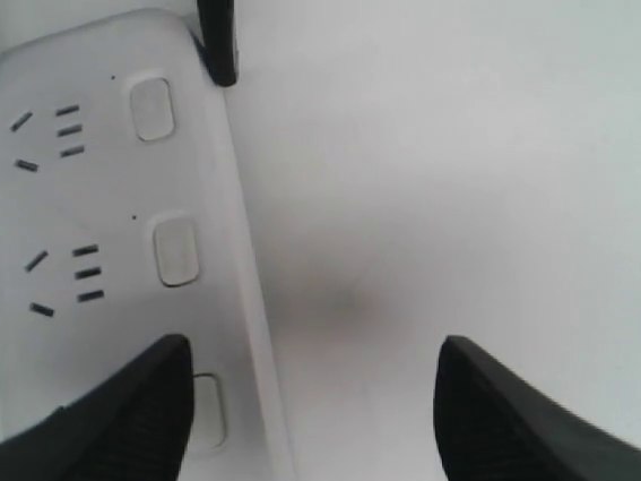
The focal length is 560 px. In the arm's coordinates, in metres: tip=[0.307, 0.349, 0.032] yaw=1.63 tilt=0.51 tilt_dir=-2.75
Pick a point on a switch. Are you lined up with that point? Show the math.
Switch: at (175, 246)
Where the gripper would land: (336, 382)
Error right in the picture ≈ -0.042 m
Error up in the picture ≈ 0.038 m
Picture right, in the arm's axes = (cos(yaw), sin(yaw)) = (cos(1.63), sin(1.63)) = (-0.059, 0.998)
Picture up, in the arm's axes = (-sin(yaw), cos(yaw)) = (-0.998, -0.059)
Move = error right * picture right + error up * picture up = -0.042 * (-0.059, 0.998) + 0.038 * (-0.998, -0.059) = (-0.035, -0.044) m
Target = tip + move = (0.307, 0.349) + (-0.035, -0.044) = (0.272, 0.305) m
Length of the move = sqrt((-0.035)^2 + (-0.044)^2) = 0.056 m
Lined up (within 0.02 m)? 0.056 >= 0.02, so no
